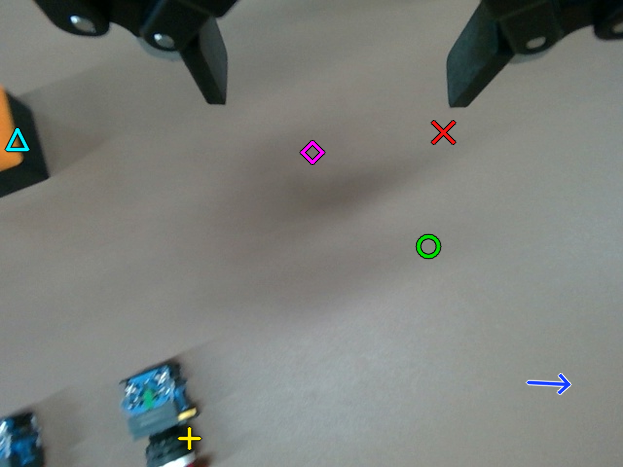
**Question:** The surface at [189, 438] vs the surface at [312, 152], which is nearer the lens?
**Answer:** the surface at [189, 438]

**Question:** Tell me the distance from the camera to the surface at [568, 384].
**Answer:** 270 millimeters

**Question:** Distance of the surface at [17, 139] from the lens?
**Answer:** 298 millimeters

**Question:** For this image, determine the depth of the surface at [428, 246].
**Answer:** 299 millimeters

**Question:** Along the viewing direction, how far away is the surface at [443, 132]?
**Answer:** 324 millimeters

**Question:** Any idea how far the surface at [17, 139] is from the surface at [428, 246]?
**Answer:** 339 millimeters

